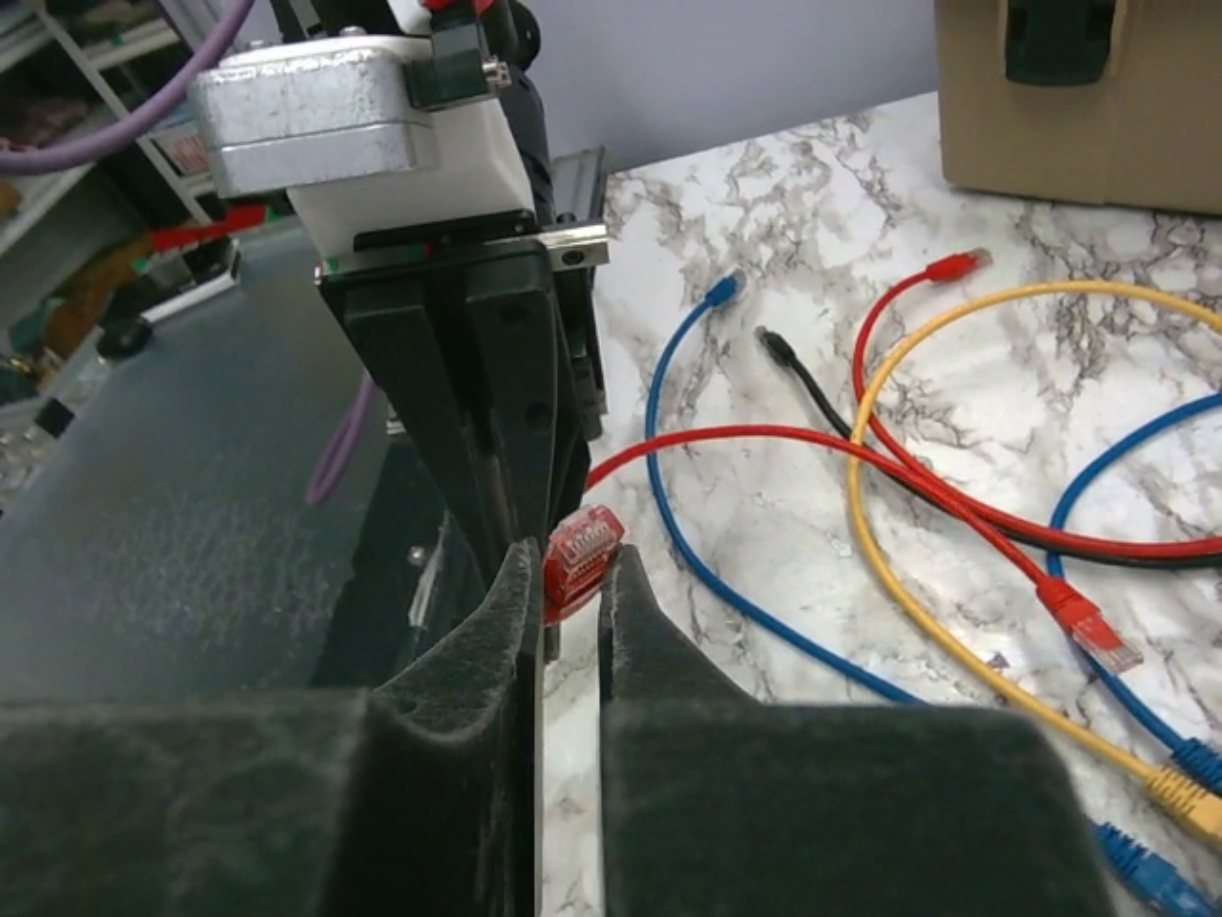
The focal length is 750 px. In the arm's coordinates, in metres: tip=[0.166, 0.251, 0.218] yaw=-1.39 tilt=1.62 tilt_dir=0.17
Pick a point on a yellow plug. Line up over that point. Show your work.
Yellow plug: at (1173, 791)
Spot straight below the gripper: (744, 856)
Gap right in the image ≈ 0.152 m
Gap up in the image ≈ 0.003 m
Image right, in the arm's axes = (cos(yaw), sin(yaw)) = (cos(-1.39), sin(-1.39)) = (0.180, -0.984)
Image up, in the arm's axes = (-sin(yaw), cos(yaw)) = (0.984, 0.180)
Move = gap right × image right + gap up × image up = 0.152 × (0.180, -0.984) + 0.003 × (0.984, 0.180) = (0.030, -0.149) m
Target = tip + move = (0.166, 0.251) + (0.030, -0.149) = (0.196, 0.102) m
Distance to move = √(0.030² + (-0.149)²) = 0.152 m
Lined up before the move (within 0.02 m)? 0.152 ≥ 0.02, so no
